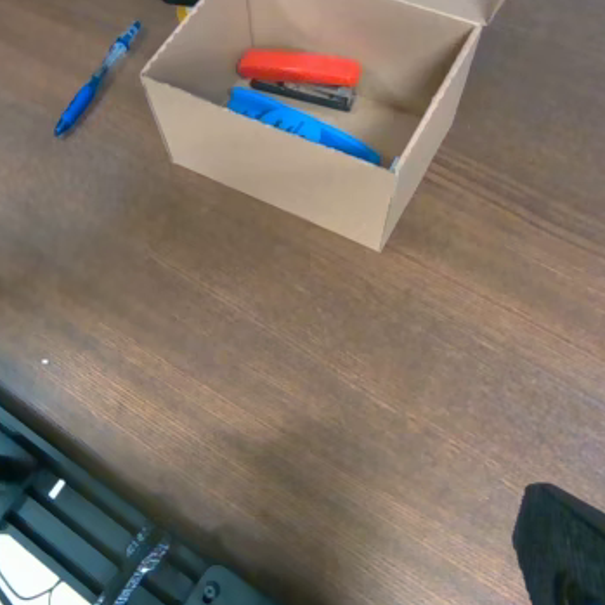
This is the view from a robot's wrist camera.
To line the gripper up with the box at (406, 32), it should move 0.111 meters right and 0.079 meters up.
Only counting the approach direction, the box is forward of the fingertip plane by 0.381 meters.
